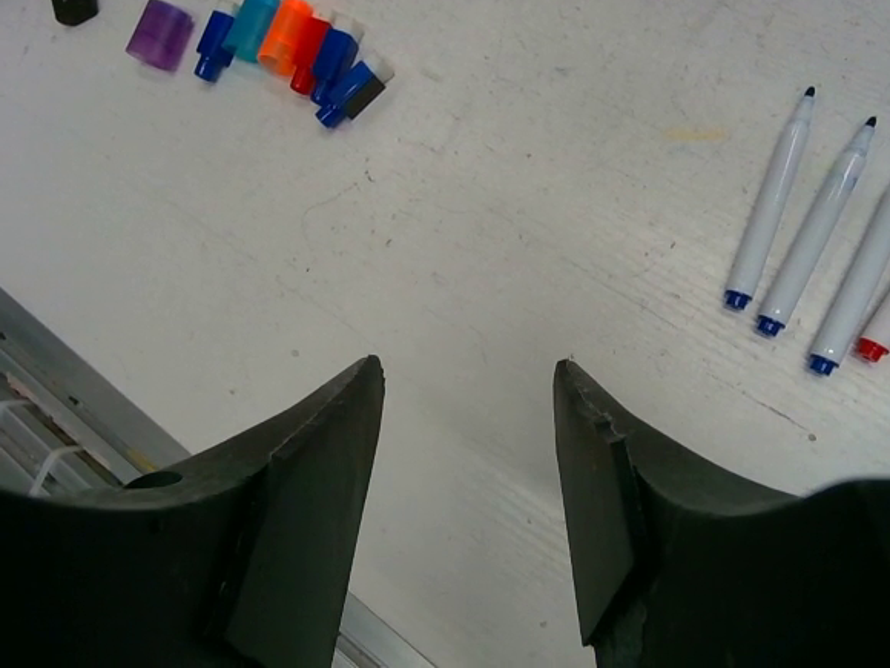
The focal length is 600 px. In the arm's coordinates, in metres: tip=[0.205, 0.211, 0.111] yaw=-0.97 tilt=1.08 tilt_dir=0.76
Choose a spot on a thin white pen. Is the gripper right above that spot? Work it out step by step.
Thin white pen: at (840, 326)
Where the gripper would land: (544, 390)
Error right in the picture ≈ 0.105 m
Error up in the picture ≈ 0.021 m
Picture right, in the arm's axes = (cos(yaw), sin(yaw)) = (cos(-0.97), sin(-0.97)) = (0.565, -0.825)
Picture up, in the arm's axes = (-sin(yaw), cos(yaw)) = (0.825, 0.565)
Move = error right × picture right + error up × picture up = 0.105 × (0.565, -0.825) + 0.021 × (0.825, 0.565) = (0.077, -0.075) m
Target = tip + move = (0.205, 0.211) + (0.077, -0.075) = (0.282, 0.136) m
Distance to move = √(0.077² + (-0.075)²) = 0.107 m
Lined up (within 0.02 m)? 0.107 ≥ 0.02, so no
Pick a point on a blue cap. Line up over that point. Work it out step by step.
Blue cap: at (734, 300)
Where the gripper would land: (544, 390)
Error right in the picture ≈ 0.072 m
Error up in the picture ≈ 0.032 m
Picture right, in the arm's axes = (cos(yaw), sin(yaw)) = (cos(-0.97), sin(-0.97)) = (0.565, -0.825)
Picture up, in the arm's axes = (-sin(yaw), cos(yaw)) = (0.825, 0.565)
Move = error right × picture right + error up × picture up = 0.072 × (0.565, -0.825) + 0.032 × (0.825, 0.565) = (0.067, -0.041) m
Target = tip + move = (0.205, 0.211) + (0.067, -0.041) = (0.272, 0.170) m
Distance to move = √(0.067² + (-0.041)²) = 0.079 m
Already lined up (within 0.02 m)? 0.079 ≥ 0.02, so no
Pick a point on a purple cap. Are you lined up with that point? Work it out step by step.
Purple cap: at (161, 34)
Where the gripper would land: (544, 390)
Error right in the picture ≈ -0.192 m
Error up in the picture ≈ 0.179 m
Picture right, in the arm's axes = (cos(yaw), sin(yaw)) = (cos(-0.97), sin(-0.97)) = (0.565, -0.825)
Picture up, in the arm's axes = (-sin(yaw), cos(yaw)) = (0.825, 0.565)
Move = error right × picture right + error up × picture up = -0.192 × (0.565, -0.825) + 0.179 × (0.825, 0.565) = (0.039, 0.260) m
Target = tip + move = (0.205, 0.211) + (0.039, 0.260) = (0.244, 0.471) m
Distance to move = √(0.039² + 0.260²) = 0.263 m
Lined up (within 0.02 m)? 0.263 ≥ 0.02, so no
